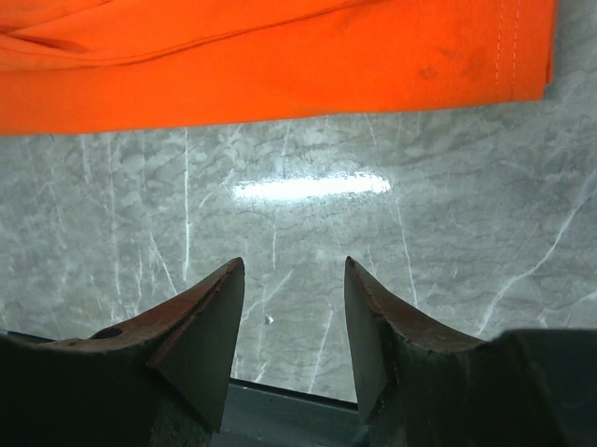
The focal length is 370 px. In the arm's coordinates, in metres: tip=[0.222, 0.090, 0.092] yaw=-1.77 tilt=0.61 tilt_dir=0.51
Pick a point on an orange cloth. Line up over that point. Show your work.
Orange cloth: pixel (90, 65)
Going straight down, the gripper lands at: (356, 200)
Offset right in the image ≈ -0.184 m
Offset up in the image ≈ 0.074 m
Image right, in the arm's axes = (cos(yaw), sin(yaw)) = (cos(-1.77), sin(-1.77)) = (-0.198, -0.980)
Image up, in the arm's axes = (-sin(yaw), cos(yaw)) = (0.980, -0.198)
Move = offset right × image right + offset up × image up = -0.184 × (-0.198, -0.980) + 0.074 × (0.980, -0.198) = (0.109, 0.166) m
Target = tip + move = (0.222, 0.090) + (0.109, 0.166) = (0.331, 0.256) m
Distance to move = √(0.109² + 0.166²) = 0.199 m
Lined up before the move (within 0.02 m)? 0.199 ≥ 0.02, so no
